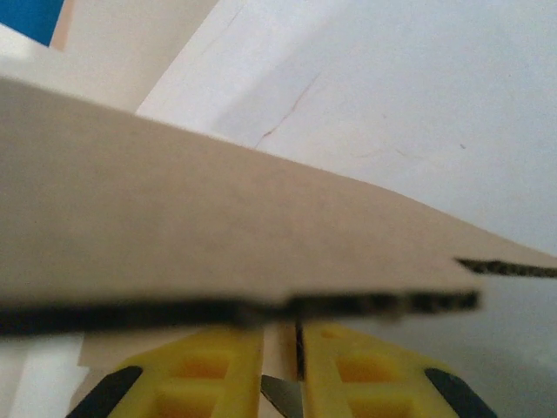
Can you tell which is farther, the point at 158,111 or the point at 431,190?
the point at 158,111

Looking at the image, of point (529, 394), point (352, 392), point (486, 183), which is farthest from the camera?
point (486, 183)

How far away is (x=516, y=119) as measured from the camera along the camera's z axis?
9.9 cm

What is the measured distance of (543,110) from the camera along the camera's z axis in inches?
3.70

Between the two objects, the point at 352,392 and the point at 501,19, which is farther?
the point at 501,19

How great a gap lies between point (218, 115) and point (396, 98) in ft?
0.55

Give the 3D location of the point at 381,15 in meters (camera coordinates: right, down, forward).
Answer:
(0.049, -0.090, 0.158)

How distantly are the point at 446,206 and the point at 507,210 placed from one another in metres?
0.02

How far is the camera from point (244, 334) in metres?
0.08

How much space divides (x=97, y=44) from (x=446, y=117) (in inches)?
19.06

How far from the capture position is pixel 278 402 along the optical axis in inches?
4.99

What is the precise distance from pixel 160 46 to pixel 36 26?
0.498 ft

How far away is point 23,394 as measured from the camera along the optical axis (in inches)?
21.02

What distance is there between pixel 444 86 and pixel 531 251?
6.5 centimetres

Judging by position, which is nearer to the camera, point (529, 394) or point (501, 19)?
point (529, 394)

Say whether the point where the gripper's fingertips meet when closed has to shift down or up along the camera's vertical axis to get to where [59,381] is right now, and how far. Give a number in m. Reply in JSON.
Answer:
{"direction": "down", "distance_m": 0.167}

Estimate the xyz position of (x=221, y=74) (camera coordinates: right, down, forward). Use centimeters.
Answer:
(-4.7, -11.4, 29.0)

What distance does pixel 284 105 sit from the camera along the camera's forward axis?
19.8 centimetres

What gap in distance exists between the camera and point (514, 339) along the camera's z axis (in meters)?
0.08

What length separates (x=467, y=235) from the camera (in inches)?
3.87

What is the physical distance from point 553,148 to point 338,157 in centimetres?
7.7

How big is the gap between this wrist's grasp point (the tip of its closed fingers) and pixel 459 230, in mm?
60

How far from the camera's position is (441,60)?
0.409 feet

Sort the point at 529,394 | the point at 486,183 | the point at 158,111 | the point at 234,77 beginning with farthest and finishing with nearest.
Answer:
the point at 158,111 → the point at 234,77 → the point at 486,183 → the point at 529,394

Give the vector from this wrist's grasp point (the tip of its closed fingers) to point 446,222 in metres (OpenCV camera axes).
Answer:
(0.051, -0.029, 0.011)

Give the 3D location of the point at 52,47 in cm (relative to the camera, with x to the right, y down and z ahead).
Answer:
(-30.1, -21.7, 45.5)

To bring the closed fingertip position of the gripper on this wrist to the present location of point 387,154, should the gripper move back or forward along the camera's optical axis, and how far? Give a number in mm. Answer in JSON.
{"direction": "forward", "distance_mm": 37}
